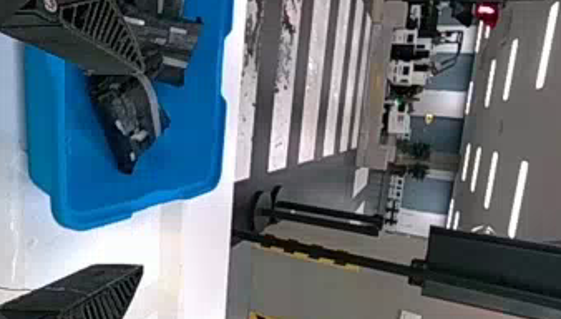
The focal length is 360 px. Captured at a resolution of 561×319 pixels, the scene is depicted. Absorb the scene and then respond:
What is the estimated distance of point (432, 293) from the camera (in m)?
1.68

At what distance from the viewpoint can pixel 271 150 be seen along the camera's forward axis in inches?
111.76

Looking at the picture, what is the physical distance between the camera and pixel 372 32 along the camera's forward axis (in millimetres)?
6472

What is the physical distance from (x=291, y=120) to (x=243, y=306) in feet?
5.20

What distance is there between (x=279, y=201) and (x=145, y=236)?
2.57 m

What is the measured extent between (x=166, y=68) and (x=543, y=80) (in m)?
6.54

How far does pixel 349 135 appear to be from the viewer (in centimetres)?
575.2

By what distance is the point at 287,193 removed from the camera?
336.0 centimetres

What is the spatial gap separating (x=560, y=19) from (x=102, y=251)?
21.973 feet

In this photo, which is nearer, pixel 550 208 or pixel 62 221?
pixel 62 221

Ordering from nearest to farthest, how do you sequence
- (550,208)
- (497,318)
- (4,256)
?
1. (4,256)
2. (497,318)
3. (550,208)

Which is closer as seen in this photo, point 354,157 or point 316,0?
point 316,0

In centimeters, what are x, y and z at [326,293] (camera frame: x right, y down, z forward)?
(32.5, 95.9, 255.4)

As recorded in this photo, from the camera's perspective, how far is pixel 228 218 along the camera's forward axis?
677 mm

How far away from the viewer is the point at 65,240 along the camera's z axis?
35.4cm

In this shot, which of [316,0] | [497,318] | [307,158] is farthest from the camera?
[307,158]

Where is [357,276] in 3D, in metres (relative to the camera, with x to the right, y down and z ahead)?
(0.529, 0.807, 2.463)

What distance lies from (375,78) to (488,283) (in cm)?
599.6

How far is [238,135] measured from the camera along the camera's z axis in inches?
90.29

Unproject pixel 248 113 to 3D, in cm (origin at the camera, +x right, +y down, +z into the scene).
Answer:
(-21.5, -30.0, 237.0)

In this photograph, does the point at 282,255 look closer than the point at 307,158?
Yes

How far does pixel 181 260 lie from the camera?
54.9 cm

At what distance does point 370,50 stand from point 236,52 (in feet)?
21.34
